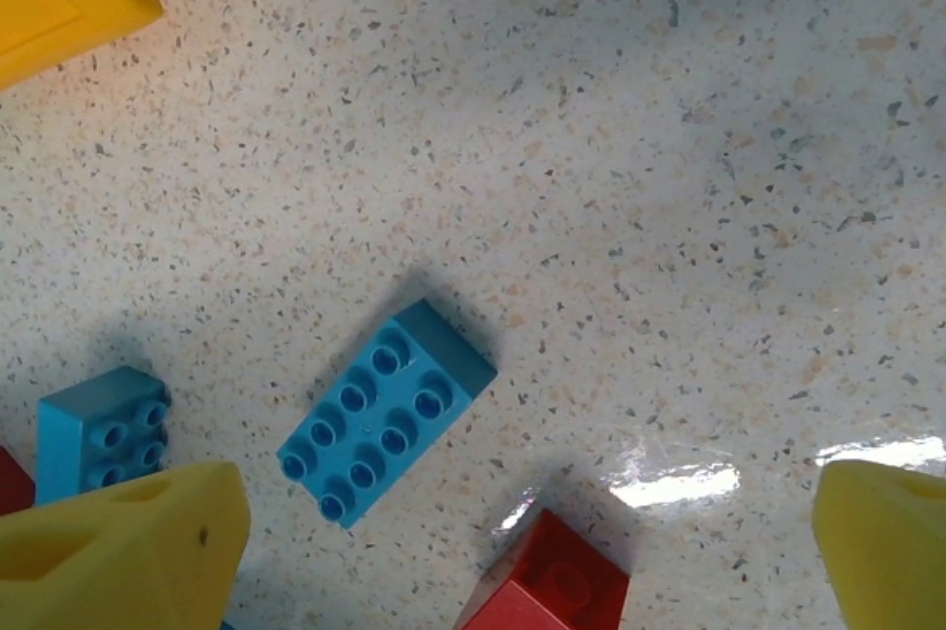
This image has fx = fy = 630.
[request] In the camera view, is neither 'the gripper is left of the smaller blue brick at x=100, y=433' nor 'the smaller blue brick at x=100, y=433 is right of the gripper' false?
[reply] No
[request] A guess about which side of the red lego at x=549, y=590 the blue lego at x=385, y=412 is on turned out incorrect. Which side was guessed, right or left?
[reply] Right
[request] If the red lego at x=549, y=590 should be pushed toward the smaller blue brick at x=100, y=433, do the fingers go on its left or right side in the camera image?
[reply] Right
[request] If objects were handed over in order from the top of the image to the bottom, which of the blue lego at x=385, y=412 or the red lego at x=549, y=590 would be handed over first?
[reply] The blue lego
